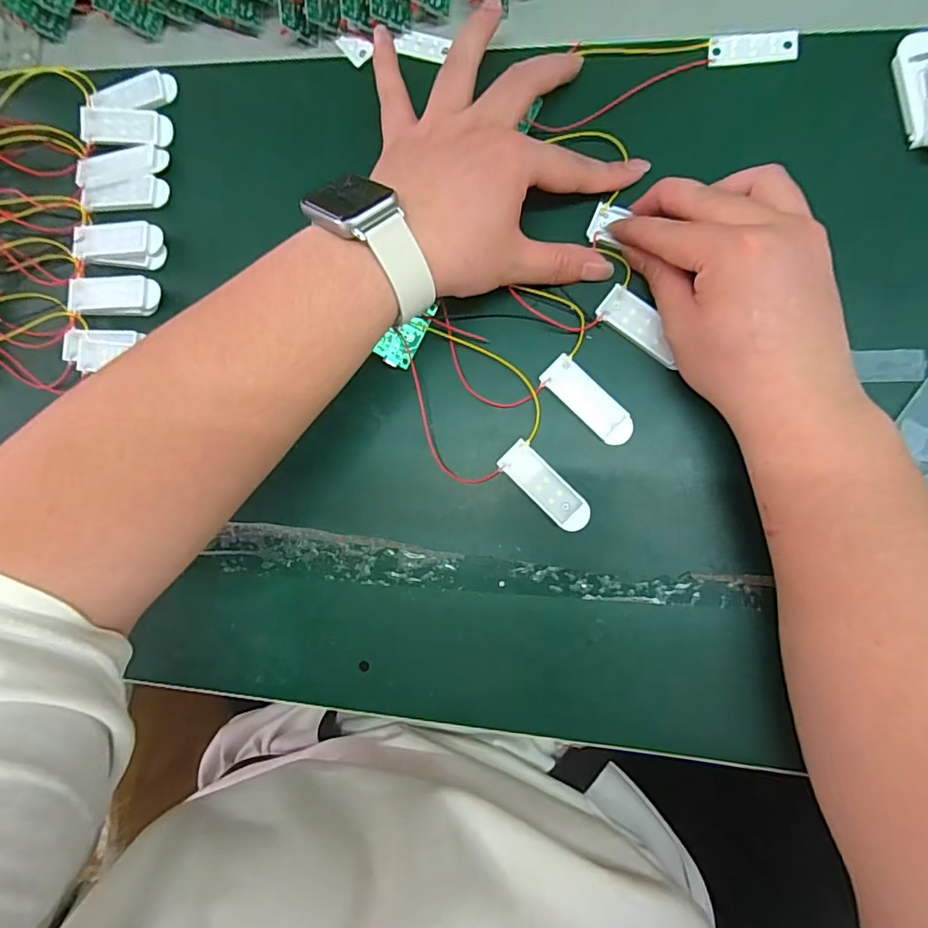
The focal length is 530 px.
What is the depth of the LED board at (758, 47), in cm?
29.6
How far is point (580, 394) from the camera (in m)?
0.291
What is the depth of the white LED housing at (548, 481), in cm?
29.4
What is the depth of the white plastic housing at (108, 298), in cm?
33.5
